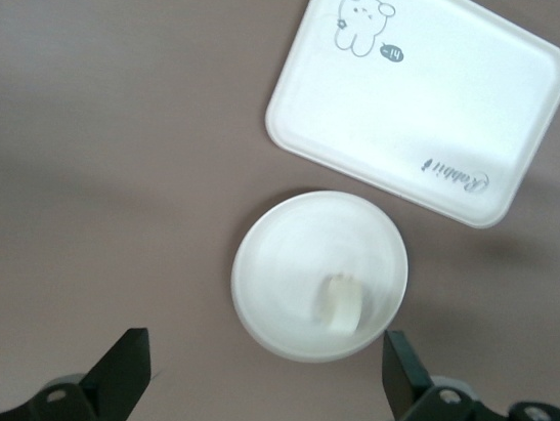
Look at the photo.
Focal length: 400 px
- Say the depth of the spot at x=257, y=59.
[1] 41.5 cm
[2] 10.5 cm
[3] 20.9 cm
- [1]
- Seen from the camera, which is farther off, the spot at x=276, y=3 or the spot at x=75, y=391?
[1] the spot at x=276, y=3
[2] the spot at x=75, y=391
- [1]
- From the camera, how far is the spot at x=410, y=221?
[1] 46.7 cm
[2] 66.6 cm
- [1]
- What's the distance to the spot at x=514, y=208 from the camera position?
[1] 47.7 cm
[2] 22.9 cm
- [1]
- I'd like the distance from the camera to the spot at x=91, y=134.
[1] 41.5 cm
[2] 13.9 cm
[3] 24.0 cm
[4] 71.6 cm
- [1]
- Tell me how far into the scene the spot at x=260, y=118 sits, measured from the camera.
[1] 42.8 cm
[2] 73.6 cm
[3] 24.9 cm
- [1]
